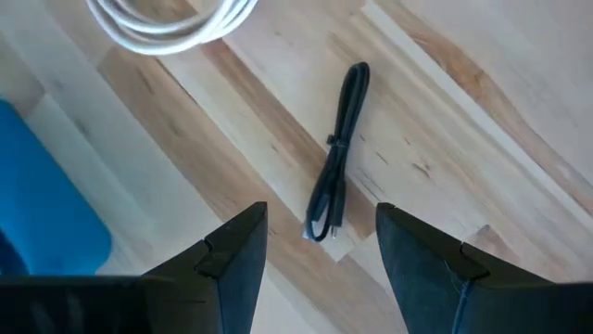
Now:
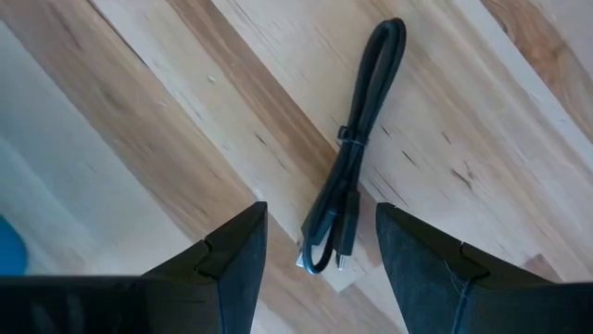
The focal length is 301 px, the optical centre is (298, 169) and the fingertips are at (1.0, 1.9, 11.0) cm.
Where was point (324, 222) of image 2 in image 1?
[320, 203]
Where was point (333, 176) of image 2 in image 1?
[325, 171]
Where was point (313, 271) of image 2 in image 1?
[315, 241]
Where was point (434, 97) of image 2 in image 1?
[395, 113]
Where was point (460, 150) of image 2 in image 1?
[417, 149]
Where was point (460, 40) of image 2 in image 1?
[409, 73]
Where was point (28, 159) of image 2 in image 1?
[115, 170]
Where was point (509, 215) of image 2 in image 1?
[459, 195]
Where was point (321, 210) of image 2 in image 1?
[318, 195]
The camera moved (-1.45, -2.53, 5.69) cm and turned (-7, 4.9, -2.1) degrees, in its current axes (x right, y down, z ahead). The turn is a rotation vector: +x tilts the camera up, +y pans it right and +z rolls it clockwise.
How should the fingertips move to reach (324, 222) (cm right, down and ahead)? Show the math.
Same point in image 1: (320, 203)
Lens distortion: small
With the camera's turn undone = (320, 203) rotated by (7, -4.9, 2.1) degrees = (294, 166)
Parallax in y = 166 − 222 = -56 px
Pixels from centre = 166 − 169 = -3 px
Depth = (focal length × move down − pixels from centre × move ahead) / parallax = (301 × (-2.53) − (-3) × 5.69) / (-56) = (-761.53 − (-17.07)) / (-56) = -744.46 / (-56) = 13.3 cm
Right of the camera = (x − centre x) × depth / focal length = (324 − 298) × 13.3 / 301 = 1.1 cm
Down from the camera = (y − centre y) × depth / focal length = (222 − 169) × 13.3 / 301 = 2.3 cm
From the fingertips = (right, down, depth) − fingertips = (1.1, 2.3, 13.3) − (1.0, 1.9, 11.0) = (0.1, 0.4, 2.3) cm
Between the fingers? no
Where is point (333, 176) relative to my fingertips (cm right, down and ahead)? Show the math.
Same point in image 1: (325, 171)
Lens distortion: small
With the camera's turn undone = (325, 171) rotated by (7, -4.9, 2.1) degrees = (300, 135)
Parallax in y = 135 − 176 = -41 px
Pixels from centre = 135 − 169 = -34 px
Depth = (focal length × move down − pixels from centre × move ahead) / parallax = (301 × (-2.53) − (-34) × 5.69) / (-41) = (-761.53 − (-193.46)) / (-41) = -568.07 / (-41) = 13.9 cm
Right of the camera = (x − centre x) × depth / focal length = (333 − 298) × 13.9 / 301 = 1.6 cm
Down from the camera = (y − centre y) × depth / focal length = (176 − 169) × 13.9 / 301 = 0.3 cm
From the fingertips = (right, down, depth) − fingertips = (1.6, 0.3, 13.9) − (1.0, 1.9, 11.0) = (0.6, -1.6, 2.9) cm
Between the fingers? no
